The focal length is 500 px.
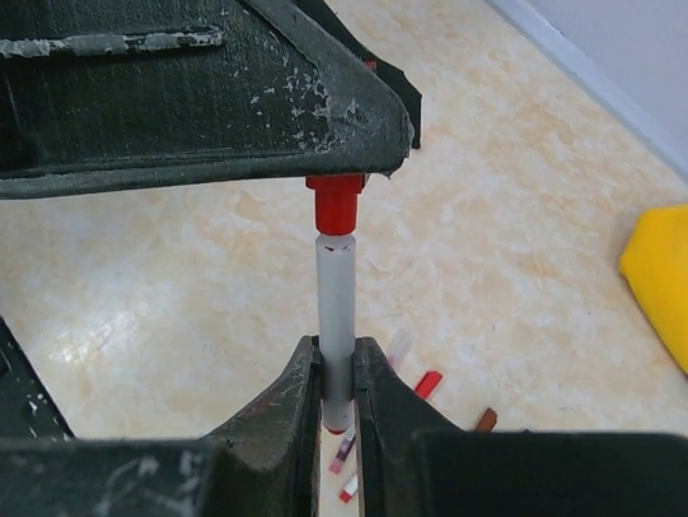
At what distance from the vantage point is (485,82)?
2.095ft

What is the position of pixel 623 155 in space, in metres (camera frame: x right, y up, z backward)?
(0.352, 0.129, -0.616)

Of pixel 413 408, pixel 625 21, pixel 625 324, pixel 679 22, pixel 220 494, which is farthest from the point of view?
pixel 625 21

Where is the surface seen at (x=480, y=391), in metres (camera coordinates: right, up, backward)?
(0.130, -0.127, -0.468)

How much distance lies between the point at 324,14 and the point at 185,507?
89 mm

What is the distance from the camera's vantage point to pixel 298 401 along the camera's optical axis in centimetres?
9.1

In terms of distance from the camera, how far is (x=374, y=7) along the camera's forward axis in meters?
0.67

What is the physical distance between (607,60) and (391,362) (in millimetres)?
498

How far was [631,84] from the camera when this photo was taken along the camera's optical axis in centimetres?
63.5

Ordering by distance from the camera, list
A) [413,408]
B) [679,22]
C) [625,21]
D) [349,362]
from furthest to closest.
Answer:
[625,21] > [679,22] > [349,362] > [413,408]

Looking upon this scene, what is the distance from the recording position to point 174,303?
0.47 m

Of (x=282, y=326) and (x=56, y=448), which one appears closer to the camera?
(x=56, y=448)

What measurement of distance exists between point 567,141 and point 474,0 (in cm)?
25.5

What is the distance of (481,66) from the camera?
649mm

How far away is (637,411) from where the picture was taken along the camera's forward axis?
1.567 ft

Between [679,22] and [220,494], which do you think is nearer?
[220,494]

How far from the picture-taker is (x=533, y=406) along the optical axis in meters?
0.47

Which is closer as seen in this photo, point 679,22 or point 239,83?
point 239,83

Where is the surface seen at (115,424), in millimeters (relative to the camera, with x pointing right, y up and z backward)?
(-193, -140, -420)

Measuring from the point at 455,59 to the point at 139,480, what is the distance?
694 millimetres

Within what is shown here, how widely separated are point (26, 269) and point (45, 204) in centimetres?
7.0

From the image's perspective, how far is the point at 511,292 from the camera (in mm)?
517

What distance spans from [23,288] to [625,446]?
1.734ft
